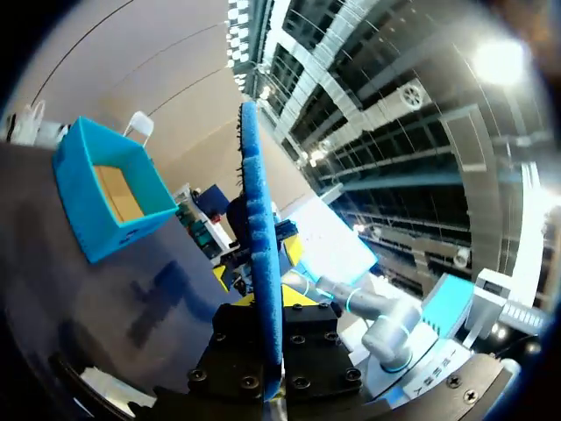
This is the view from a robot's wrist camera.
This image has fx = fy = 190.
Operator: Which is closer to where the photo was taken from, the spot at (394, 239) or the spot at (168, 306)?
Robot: spot at (168, 306)
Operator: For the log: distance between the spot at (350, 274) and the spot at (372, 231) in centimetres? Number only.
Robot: 623
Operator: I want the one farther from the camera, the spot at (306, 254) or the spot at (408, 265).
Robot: spot at (408, 265)
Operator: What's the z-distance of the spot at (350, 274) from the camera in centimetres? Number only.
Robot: 167
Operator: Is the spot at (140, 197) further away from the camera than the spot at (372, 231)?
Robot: no
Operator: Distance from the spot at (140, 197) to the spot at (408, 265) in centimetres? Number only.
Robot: 811
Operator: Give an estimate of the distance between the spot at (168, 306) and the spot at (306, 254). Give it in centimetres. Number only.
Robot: 162
